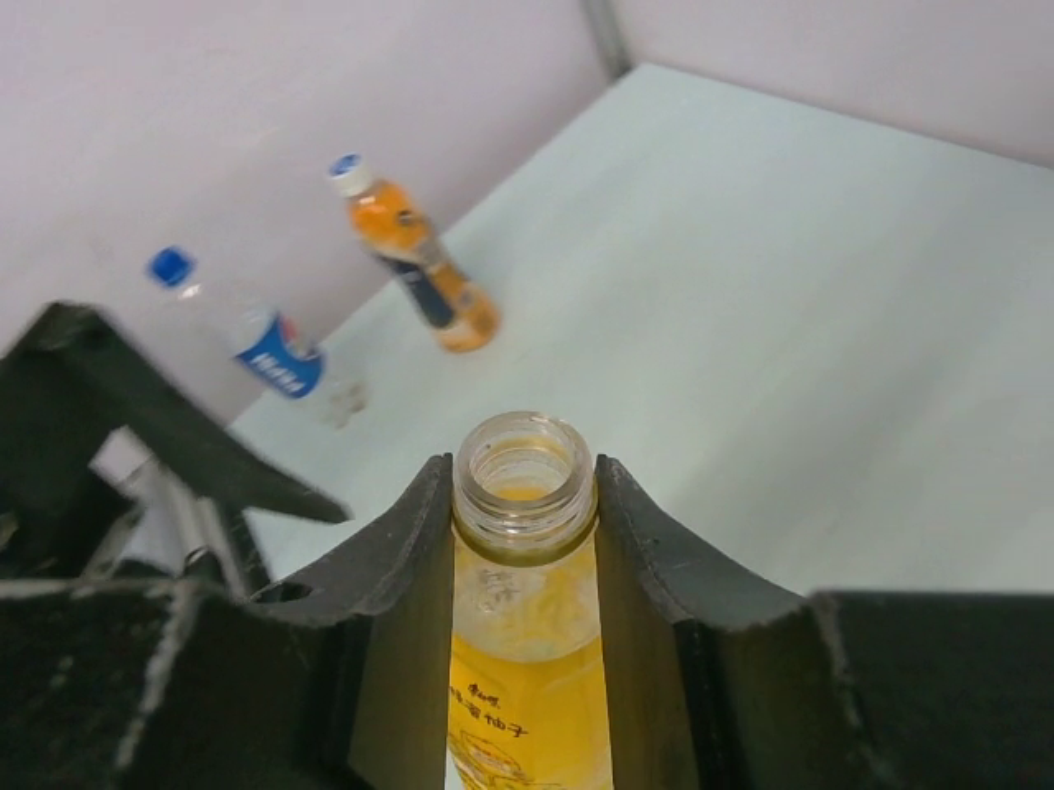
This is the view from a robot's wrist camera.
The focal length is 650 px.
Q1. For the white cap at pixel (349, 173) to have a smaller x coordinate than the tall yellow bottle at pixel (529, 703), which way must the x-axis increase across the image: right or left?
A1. Right

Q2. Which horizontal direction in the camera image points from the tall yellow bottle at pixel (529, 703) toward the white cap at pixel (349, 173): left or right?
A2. Left

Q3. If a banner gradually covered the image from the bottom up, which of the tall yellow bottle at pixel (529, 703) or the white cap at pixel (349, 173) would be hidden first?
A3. The tall yellow bottle

